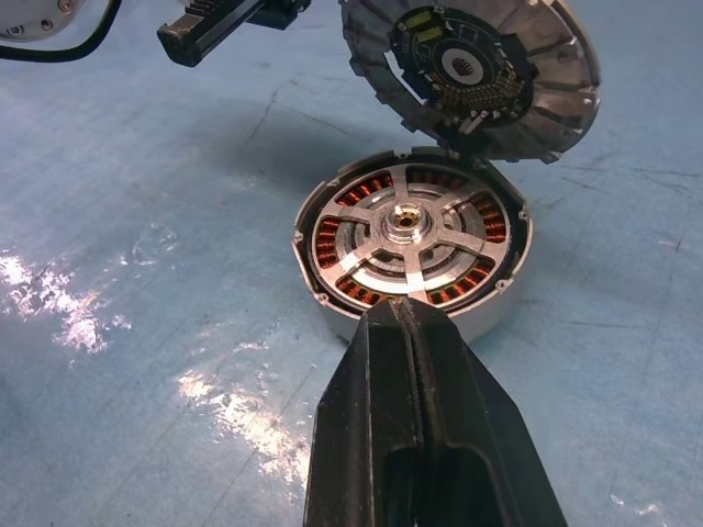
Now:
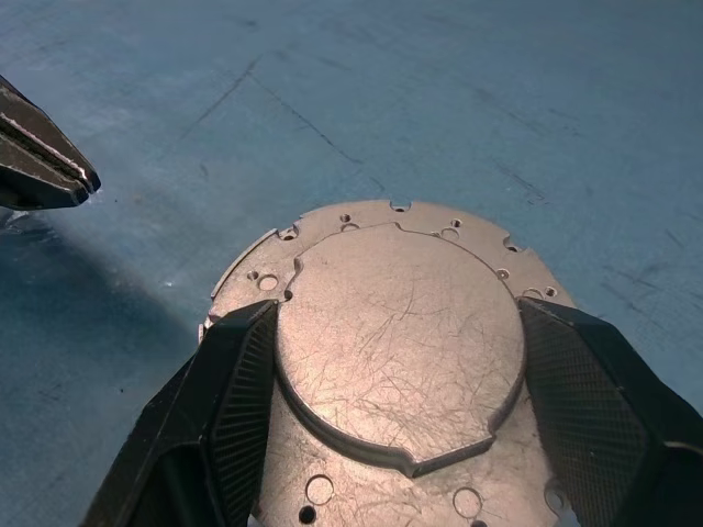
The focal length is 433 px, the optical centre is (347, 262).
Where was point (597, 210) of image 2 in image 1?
hidden
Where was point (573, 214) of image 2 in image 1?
hidden
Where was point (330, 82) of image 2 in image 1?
[334, 92]
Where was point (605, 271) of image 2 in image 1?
[564, 169]
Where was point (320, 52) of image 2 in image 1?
[321, 72]
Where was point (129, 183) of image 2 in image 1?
[213, 193]
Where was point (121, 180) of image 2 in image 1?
[207, 192]
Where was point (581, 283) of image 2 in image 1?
[546, 181]
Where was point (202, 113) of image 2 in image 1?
[249, 136]
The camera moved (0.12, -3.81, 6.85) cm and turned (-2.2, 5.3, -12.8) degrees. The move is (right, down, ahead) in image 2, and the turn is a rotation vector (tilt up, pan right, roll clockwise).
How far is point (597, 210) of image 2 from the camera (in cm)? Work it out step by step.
Match in image 1: hidden, so can't triangulate
Estimated depth ≈ 19.1 cm
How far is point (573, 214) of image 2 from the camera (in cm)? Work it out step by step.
Match in image 1: hidden, so can't triangulate
Estimated depth ≈ 18.9 cm
